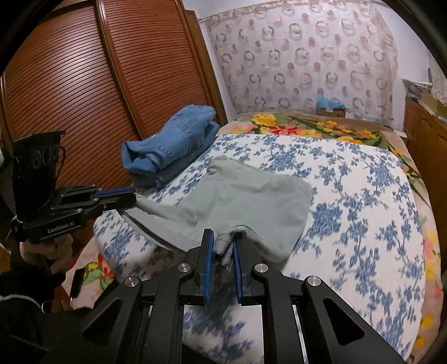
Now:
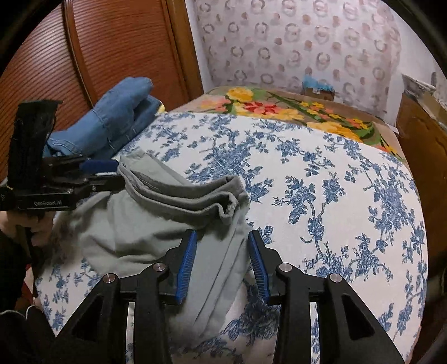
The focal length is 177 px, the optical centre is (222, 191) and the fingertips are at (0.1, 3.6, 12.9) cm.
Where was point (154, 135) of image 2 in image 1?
[223, 149]
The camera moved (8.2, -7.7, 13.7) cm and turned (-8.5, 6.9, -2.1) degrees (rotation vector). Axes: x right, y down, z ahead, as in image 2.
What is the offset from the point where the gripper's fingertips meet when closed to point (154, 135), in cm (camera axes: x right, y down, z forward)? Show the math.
In image 1: (223, 149)
Lens distortion: too large to triangulate
Depth by eye ≈ 30.7 cm
Right of the camera ≈ -12.8 cm
Down from the camera ≈ -10.5 cm
From the fingertips = (right, down, depth) - fingertips = (-12.8, -10.5, 30.7) - (0.1, 3.6, 12.9) = (-12.9, -14.1, 17.8) cm
Between the fingers? no
